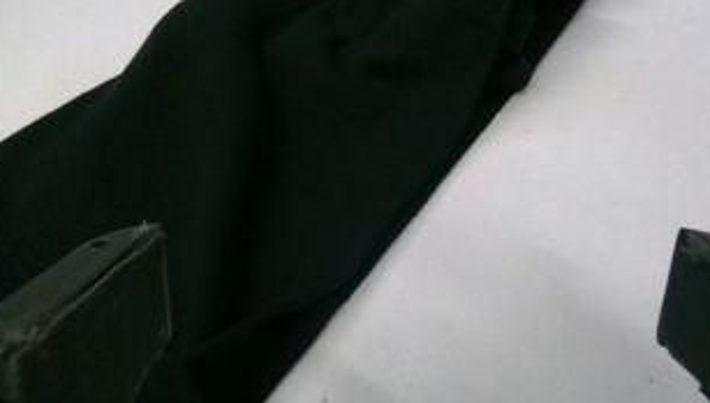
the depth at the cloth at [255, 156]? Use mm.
212

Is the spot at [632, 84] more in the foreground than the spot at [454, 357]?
No.

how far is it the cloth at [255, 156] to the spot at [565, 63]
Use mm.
149

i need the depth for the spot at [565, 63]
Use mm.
234

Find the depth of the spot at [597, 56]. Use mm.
233

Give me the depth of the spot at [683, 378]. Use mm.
142

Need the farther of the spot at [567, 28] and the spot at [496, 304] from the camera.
spot at [567, 28]

